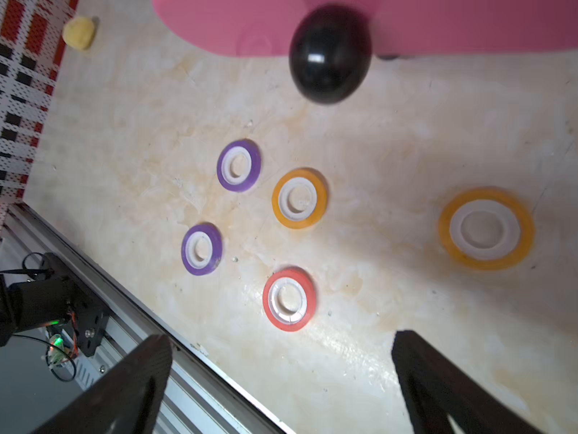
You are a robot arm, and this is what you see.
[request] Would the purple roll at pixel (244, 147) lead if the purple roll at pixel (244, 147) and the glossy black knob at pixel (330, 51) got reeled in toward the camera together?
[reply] No.
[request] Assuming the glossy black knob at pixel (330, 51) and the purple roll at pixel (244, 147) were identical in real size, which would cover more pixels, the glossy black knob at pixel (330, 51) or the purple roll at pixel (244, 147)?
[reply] The glossy black knob.
